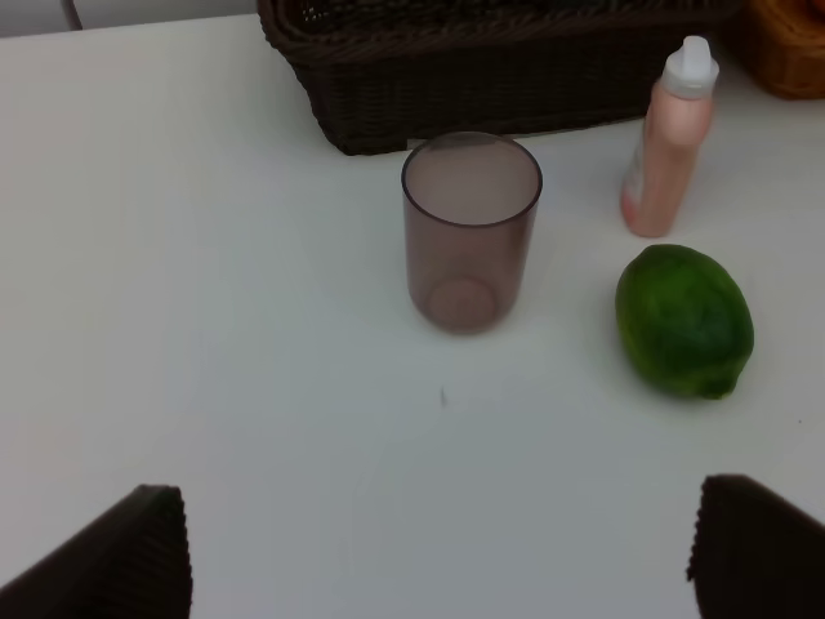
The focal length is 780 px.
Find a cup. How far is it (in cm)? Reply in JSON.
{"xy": [469, 231], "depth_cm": 39.0}
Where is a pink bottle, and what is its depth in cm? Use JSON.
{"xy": [672, 143], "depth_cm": 44.9}
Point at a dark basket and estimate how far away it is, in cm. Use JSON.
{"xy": [491, 92], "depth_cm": 52.5}
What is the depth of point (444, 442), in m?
0.419
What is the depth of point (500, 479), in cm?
40.6
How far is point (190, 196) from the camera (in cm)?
54.3
